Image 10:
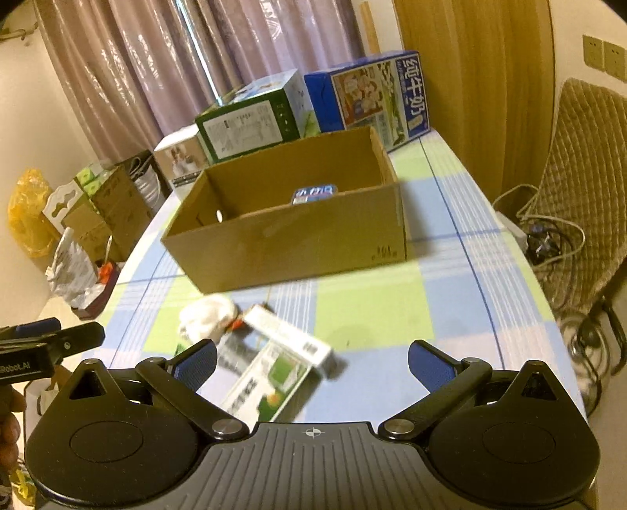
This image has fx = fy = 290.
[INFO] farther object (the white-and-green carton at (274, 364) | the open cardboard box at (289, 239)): The open cardboard box.
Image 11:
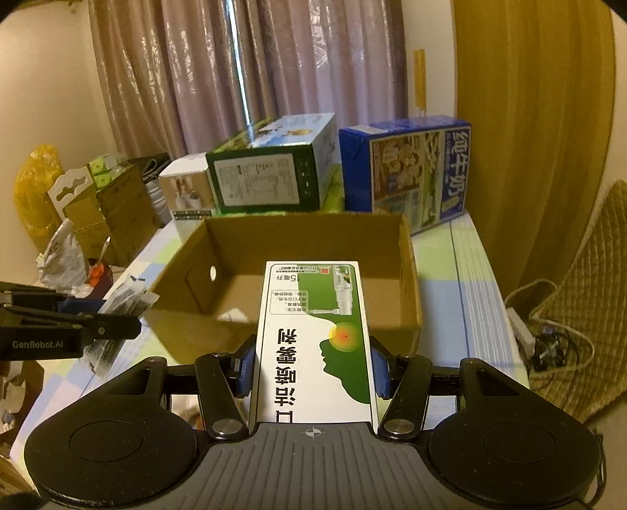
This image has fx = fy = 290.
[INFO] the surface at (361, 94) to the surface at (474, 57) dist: 83 centimeters.
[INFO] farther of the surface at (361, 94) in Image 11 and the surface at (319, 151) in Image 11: The surface at (361, 94) in Image 11.
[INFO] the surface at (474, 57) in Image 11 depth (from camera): 42 centimeters.
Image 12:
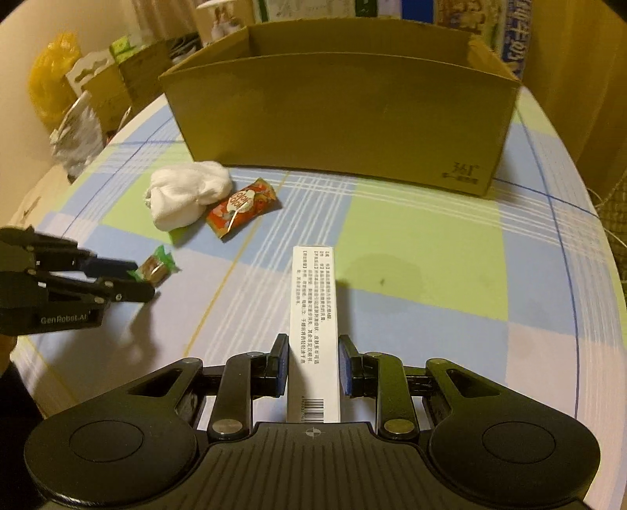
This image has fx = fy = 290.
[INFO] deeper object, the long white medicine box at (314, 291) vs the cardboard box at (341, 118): The cardboard box.
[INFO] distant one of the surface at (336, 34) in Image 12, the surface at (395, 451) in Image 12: The surface at (336, 34) in Image 12.
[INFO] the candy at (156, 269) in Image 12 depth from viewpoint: 23 centimeters.
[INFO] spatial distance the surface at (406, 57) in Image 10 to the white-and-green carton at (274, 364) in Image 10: 66 centimeters.
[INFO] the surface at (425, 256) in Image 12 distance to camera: 22 centimeters.
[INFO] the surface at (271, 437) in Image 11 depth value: 5 centimeters.
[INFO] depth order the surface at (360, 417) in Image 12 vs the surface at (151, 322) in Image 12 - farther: The surface at (151, 322) in Image 12.
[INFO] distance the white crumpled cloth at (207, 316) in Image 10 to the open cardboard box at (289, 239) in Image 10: 15 centimeters.
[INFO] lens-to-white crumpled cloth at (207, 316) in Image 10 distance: 38 centimeters.
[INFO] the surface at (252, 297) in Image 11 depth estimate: 49 centimeters.
